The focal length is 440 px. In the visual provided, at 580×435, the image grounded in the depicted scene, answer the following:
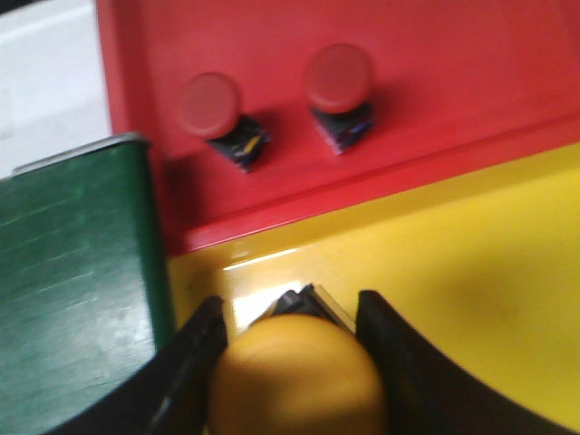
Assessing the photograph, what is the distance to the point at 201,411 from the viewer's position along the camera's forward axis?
0.289 feet

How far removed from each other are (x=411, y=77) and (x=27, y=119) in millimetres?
295

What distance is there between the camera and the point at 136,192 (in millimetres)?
252

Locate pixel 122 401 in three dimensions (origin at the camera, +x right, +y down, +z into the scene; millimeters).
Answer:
(-27, 31, 71)

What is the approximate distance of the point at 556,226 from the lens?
278 mm

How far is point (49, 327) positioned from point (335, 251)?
6.86 inches

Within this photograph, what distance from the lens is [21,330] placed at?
0.25 m

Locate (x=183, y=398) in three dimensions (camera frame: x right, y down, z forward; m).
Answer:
(-0.018, 0.032, 0.076)

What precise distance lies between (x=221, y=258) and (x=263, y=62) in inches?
5.75

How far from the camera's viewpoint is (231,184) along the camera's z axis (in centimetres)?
31.1

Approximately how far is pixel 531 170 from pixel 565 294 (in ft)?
0.26

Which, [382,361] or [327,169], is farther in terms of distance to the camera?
[327,169]

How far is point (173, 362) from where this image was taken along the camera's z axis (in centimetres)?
8.3

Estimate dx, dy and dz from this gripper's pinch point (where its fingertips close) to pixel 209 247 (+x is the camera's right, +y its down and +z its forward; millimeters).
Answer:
(-52, -7, 160)

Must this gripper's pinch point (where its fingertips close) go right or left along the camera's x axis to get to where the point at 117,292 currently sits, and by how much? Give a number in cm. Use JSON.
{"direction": "left", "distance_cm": 9.7}

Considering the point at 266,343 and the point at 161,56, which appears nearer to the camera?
the point at 266,343

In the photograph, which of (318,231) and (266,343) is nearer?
(266,343)

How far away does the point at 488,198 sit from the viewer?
28.6 centimetres

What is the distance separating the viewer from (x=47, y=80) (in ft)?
1.18

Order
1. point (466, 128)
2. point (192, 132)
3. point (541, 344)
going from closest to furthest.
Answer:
point (192, 132) < point (541, 344) < point (466, 128)

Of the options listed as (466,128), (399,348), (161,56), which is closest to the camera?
(399,348)

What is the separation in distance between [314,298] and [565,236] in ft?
0.76

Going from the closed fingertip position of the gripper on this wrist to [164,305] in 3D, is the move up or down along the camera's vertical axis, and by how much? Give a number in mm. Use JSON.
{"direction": "down", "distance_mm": 22}

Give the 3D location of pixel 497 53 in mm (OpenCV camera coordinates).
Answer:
(136, -103, 299)

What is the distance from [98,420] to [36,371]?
220mm

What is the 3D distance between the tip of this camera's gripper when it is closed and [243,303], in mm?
187

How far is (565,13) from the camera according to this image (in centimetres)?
29.7
